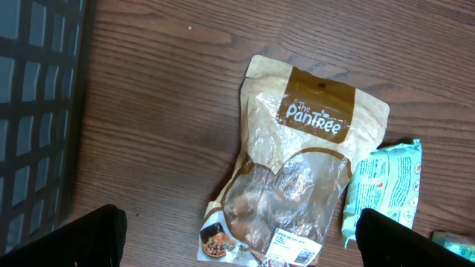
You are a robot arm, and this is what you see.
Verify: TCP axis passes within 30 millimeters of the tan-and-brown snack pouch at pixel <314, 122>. No.
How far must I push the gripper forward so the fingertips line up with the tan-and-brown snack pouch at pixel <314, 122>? Along where the gripper points, the separation between its tips and the tan-and-brown snack pouch at pixel <314, 122> is 143 millimeters.
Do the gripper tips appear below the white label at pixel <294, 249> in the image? No.
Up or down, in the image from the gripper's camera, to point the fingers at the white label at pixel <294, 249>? Judging by the wrist camera, the tool tip reaches alignment with the white label at pixel <294, 249> by moving down.
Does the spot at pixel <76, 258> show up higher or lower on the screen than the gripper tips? In the picture, the spot at pixel <76, 258> appears lower than the gripper tips.
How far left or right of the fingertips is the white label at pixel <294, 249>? Lining my fingers up with the white label at pixel <294, 249> takes a sideways move of 59 millimeters to the right.
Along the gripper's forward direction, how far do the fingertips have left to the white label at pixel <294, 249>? The along-axis distance from the fingertips to the white label at pixel <294, 249> works out to 100 millimeters.
